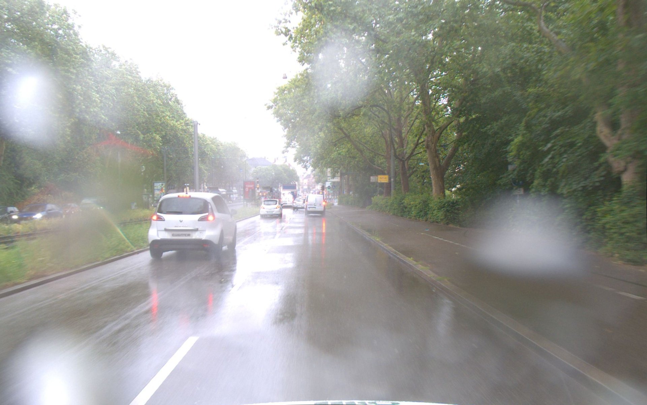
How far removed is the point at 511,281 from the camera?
939 centimetres

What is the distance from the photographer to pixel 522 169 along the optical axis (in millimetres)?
20507

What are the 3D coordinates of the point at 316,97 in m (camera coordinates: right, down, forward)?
(-0.78, -6.16, 34.48)

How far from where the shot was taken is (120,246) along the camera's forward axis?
1442cm

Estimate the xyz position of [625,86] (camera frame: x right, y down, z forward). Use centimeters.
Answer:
(604, -218, 1109)

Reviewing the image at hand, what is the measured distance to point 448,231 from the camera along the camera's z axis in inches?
881

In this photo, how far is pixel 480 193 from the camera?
3336 cm

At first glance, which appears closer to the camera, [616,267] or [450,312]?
[450,312]

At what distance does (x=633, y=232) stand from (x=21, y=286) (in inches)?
458

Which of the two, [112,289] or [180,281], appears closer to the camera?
[112,289]

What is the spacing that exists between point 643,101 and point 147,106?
235 feet

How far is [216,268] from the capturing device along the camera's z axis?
41.3 ft

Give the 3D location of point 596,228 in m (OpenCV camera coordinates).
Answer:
(7.17, 0.75, 14.60)

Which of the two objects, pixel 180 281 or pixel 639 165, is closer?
pixel 639 165

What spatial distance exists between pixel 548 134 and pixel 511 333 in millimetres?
11376

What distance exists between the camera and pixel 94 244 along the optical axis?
42.8 ft

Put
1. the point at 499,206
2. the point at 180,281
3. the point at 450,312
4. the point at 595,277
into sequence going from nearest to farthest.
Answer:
the point at 450,312 < the point at 595,277 < the point at 180,281 < the point at 499,206

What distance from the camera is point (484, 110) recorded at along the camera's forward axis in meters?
24.9

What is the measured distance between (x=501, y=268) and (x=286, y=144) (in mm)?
37680

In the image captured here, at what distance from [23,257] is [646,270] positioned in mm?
11260

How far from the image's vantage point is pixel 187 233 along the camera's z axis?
13.1 metres

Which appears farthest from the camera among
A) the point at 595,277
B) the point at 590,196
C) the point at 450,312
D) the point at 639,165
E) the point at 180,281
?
the point at 590,196

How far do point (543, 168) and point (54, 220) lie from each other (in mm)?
25453
